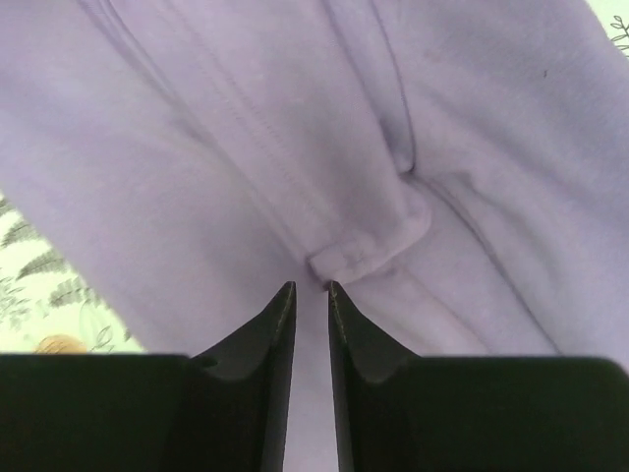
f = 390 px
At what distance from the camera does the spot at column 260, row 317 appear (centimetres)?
The camera is separated from the spot at column 260, row 317 by 10.5 cm.
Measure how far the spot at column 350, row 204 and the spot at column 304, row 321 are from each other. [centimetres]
The spot at column 350, row 204 and the spot at column 304, row 321 are 5.9 cm apart.
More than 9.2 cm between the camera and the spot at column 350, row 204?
Yes
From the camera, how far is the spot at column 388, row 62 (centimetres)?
From the lens, the spot at column 388, row 62 is about 14.6 cm away.
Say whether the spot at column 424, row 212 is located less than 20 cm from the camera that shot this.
Yes
